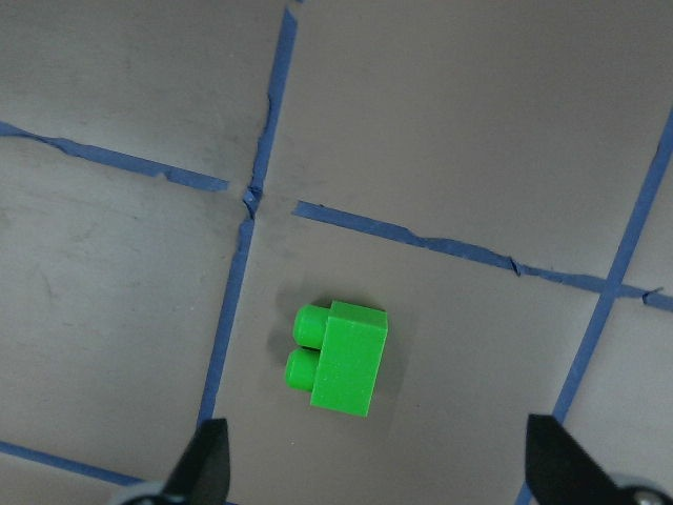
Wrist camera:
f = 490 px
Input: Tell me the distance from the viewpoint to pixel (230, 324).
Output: Estimated at 33.9 cm.
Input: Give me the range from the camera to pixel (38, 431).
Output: It's roughly 37.0 cm from the lens.
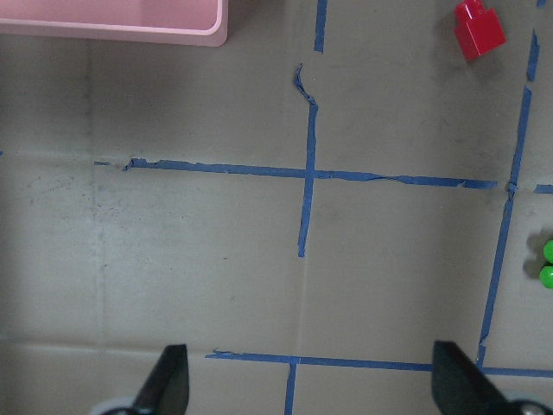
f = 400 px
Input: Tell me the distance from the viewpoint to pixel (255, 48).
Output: Estimated at 44.2 cm.
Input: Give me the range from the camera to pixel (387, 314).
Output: It's roughly 50.3 cm from the lens.
